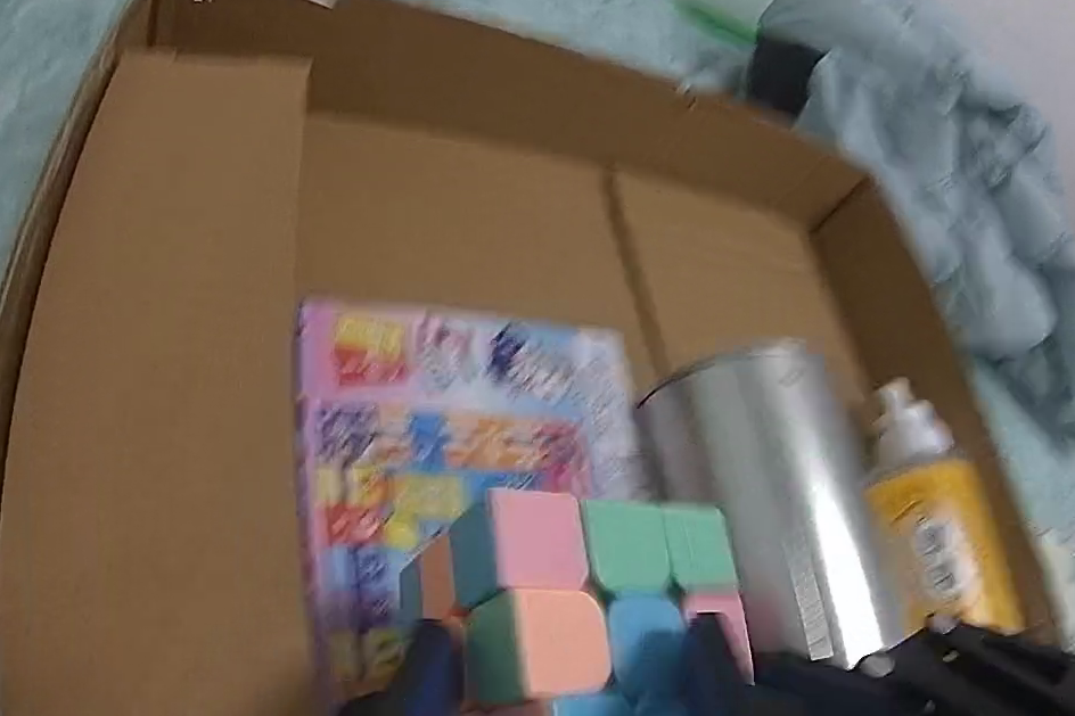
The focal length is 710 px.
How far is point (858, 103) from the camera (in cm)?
45.9
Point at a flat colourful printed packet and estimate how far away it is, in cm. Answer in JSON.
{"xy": [445, 412], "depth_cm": 23.8}
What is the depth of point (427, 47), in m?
0.298
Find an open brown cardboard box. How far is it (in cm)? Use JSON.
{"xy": [162, 401], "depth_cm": 16.6}
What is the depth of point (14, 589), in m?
0.127
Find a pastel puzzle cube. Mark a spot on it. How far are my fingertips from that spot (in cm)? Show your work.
Where the fingertips would meet: pixel (565, 634), depth ≈ 13.1 cm
Pastel puzzle cube: pixel (572, 631), depth ≈ 11.2 cm
Ahead = object depth - fingertip depth = 11.2 - 13.1 = -1.9 cm
Right of the fingertips ≈ 0.1 cm
Down from the fingertips ≈ -0.5 cm
Total distance = √(ahead² + right² + down²) = √((-1.9)² + 0.1² + (-0.5)²) = 2.0 cm
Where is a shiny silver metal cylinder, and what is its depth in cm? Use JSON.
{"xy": [762, 482], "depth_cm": 24.2}
